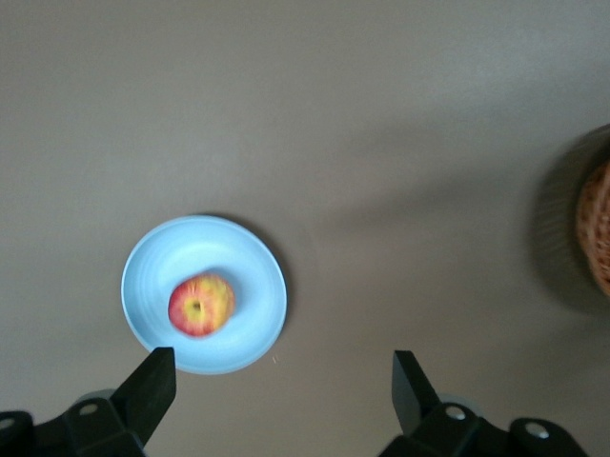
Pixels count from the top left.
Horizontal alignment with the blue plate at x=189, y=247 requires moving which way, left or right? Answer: Left!
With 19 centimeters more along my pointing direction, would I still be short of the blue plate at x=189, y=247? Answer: Yes.
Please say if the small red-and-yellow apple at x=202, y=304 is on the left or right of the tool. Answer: Should be left.
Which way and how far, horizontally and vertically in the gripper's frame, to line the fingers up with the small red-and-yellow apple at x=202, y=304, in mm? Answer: Shift 105 millimeters left and 37 millimeters down.
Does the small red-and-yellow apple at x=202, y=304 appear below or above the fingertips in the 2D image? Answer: In the 2D image, the small red-and-yellow apple at x=202, y=304 is above the fingertips.
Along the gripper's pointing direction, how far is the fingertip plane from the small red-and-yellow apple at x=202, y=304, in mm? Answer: Around 235 millimeters forward.
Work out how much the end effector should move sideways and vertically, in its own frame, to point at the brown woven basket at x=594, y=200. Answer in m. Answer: Move 0.310 meters right and 0.076 meters up.
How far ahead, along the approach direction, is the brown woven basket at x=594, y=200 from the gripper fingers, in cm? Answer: Close to 22.7 centimeters.
